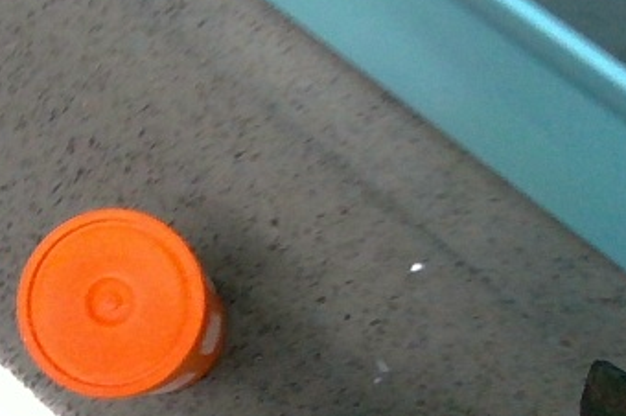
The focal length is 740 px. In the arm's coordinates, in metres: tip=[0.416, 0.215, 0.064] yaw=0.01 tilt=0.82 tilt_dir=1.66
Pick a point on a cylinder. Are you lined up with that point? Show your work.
Cylinder: at (116, 304)
Going straight down, the gripper lands at: (263, 413)
Offset right in the image ≈ -0.035 m
Offset up in the image ≈ 0.021 m
Image right, in the arm's axes = (cos(yaw), sin(yaw)) = (cos(0.01), sin(0.01)) = (1.000, 0.010)
Image up, in the arm's axes = (-sin(yaw), cos(yaw)) = (-0.010, 1.000)
Move = offset right × image right + offset up × image up = -0.035 × (1.000, 0.010) + 0.021 × (-0.010, 1.000) = (-0.035, 0.021) m
Goal = tip + move = (0.416, 0.215) + (-0.035, 0.021) = (0.381, 0.236) m
Distance to move = √((-0.035)² + 0.021²) = 0.041 m
Lined up (within 0.02 m)? 0.041 ≥ 0.02, so no
